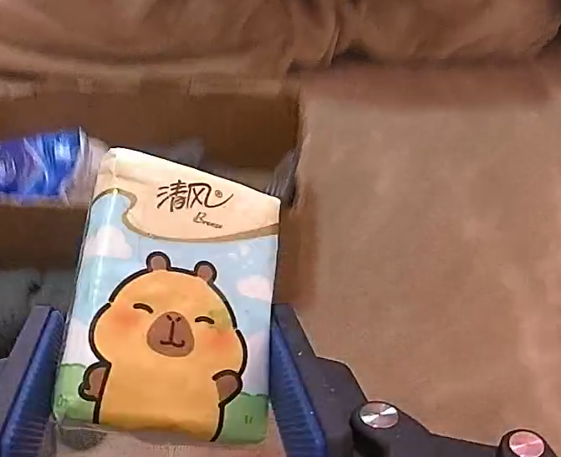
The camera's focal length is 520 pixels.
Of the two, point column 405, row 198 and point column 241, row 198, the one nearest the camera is point column 241, row 198.
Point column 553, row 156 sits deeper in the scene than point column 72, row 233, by 14.4 cm.
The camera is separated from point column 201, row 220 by 11.8 cm.
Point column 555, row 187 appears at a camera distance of 36.6 cm.
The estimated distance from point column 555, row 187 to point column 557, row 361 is 16.1 cm.
